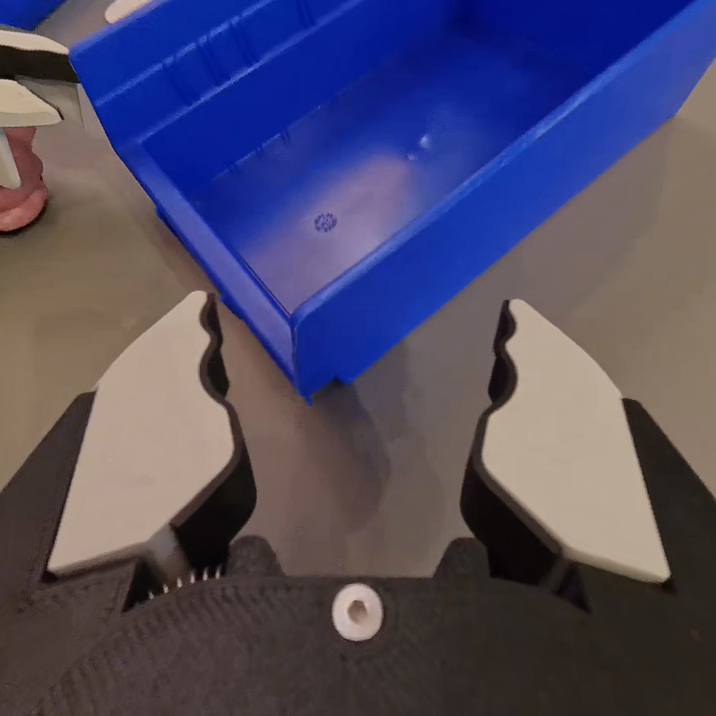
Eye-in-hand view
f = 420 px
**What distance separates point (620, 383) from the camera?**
Maybe 7.7 in.

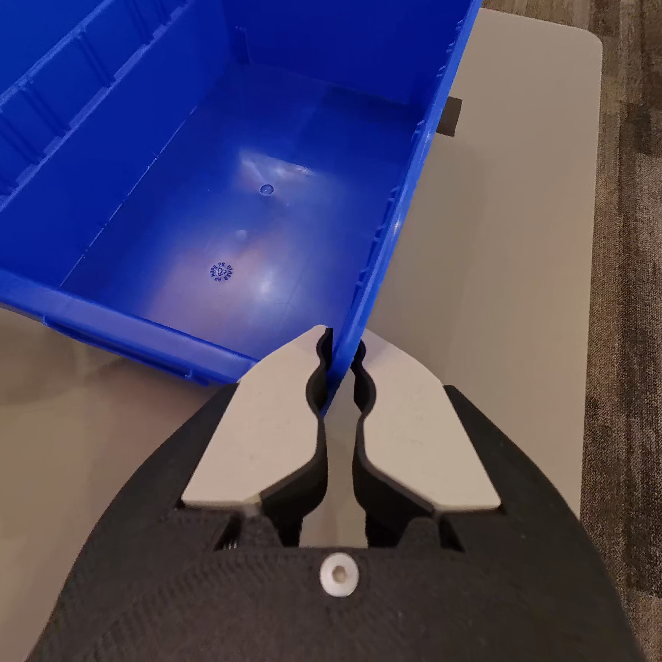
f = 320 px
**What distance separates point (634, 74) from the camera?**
Maybe 63.5 in.

